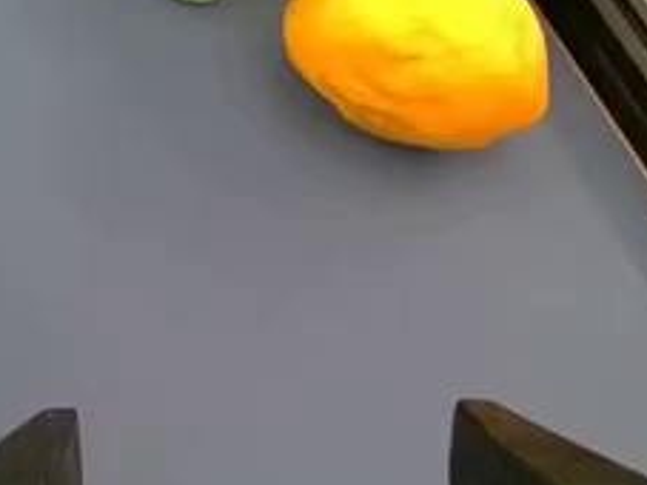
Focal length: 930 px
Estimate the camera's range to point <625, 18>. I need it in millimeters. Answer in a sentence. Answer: Point <625, 18> has a depth from the camera of 330 mm.
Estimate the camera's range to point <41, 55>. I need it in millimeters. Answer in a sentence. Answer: Point <41, 55> has a depth from the camera of 274 mm.
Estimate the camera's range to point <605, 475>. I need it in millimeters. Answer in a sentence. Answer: Point <605, 475> has a depth from the camera of 88 mm.
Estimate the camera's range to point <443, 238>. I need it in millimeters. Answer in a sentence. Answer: Point <443, 238> has a depth from the camera of 286 mm.
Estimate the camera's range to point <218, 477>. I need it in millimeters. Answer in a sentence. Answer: Point <218, 477> has a depth from the camera of 231 mm.
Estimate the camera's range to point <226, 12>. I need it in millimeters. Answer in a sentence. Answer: Point <226, 12> has a depth from the camera of 302 mm.
